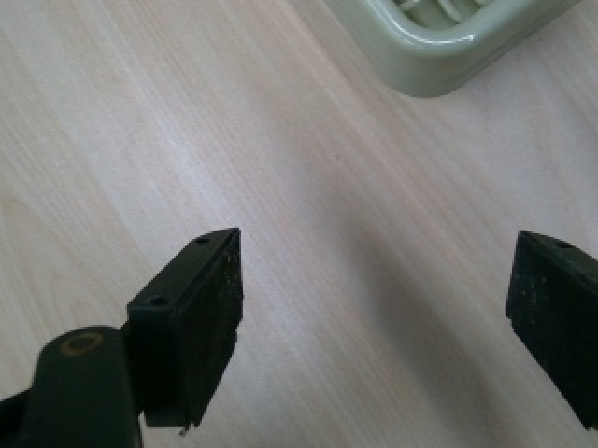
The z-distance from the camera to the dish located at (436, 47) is 4.2in.
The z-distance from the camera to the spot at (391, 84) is 5.5in.
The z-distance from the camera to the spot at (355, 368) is 5.8in.
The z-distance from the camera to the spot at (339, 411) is 5.9in.
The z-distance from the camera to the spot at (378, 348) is 5.7in.
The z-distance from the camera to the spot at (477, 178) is 5.4in.
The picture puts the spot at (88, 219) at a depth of 6.6in.
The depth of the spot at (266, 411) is 6.1in.
